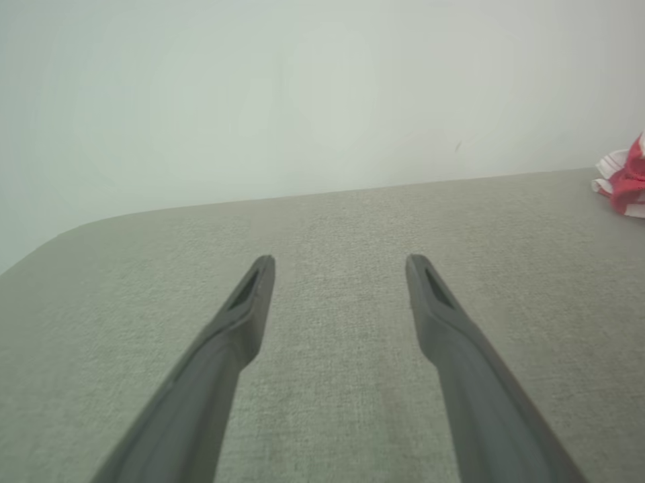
Q1. From the camera's point of view, how much farther is the pale wall seen at (242, 100) than the surface at (374, 447)? Round it.
A1. 38 cm

Q2. Which is at less depth: the surface at (377, 157) or the surface at (546, 290)?
A2. The surface at (546, 290)

Q3. distance from camera to the surface at (374, 154)? Round it.
A3. 57 cm

Q4. How far into the scene is the surface at (636, 239), counting from the camera? Round it.
A4. 25 cm

Q5. How far is the surface at (492, 16) from me, looking through this camera? Round it.
A5. 47 cm

Q6. The surface at (204, 104) — depth? Round it.
A6. 54 cm

